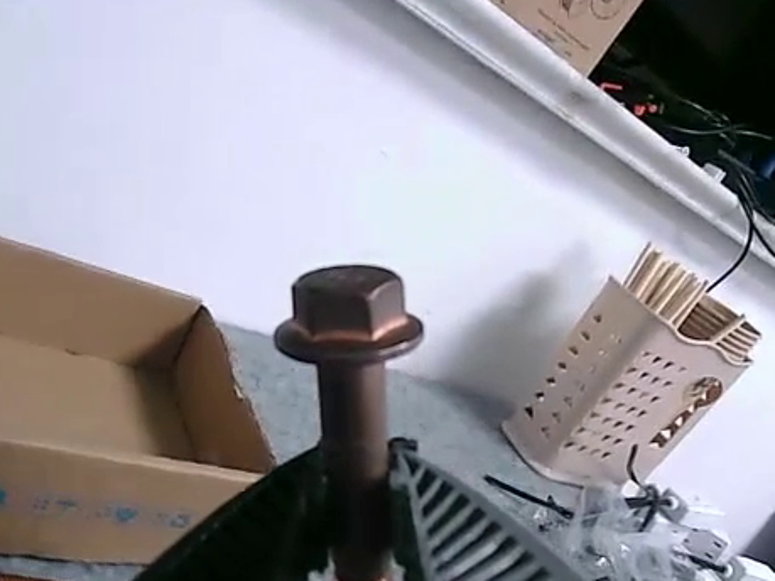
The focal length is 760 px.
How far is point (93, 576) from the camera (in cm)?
28.7
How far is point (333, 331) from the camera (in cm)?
11.5
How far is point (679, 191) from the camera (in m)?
0.656
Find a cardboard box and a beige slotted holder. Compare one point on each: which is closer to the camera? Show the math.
Cardboard box: pixel (44, 406), depth ≈ 35.0 cm
Beige slotted holder: pixel (625, 385), depth ≈ 61.2 cm
Compare the depths: 35.0 < 61.2
Closer: cardboard box
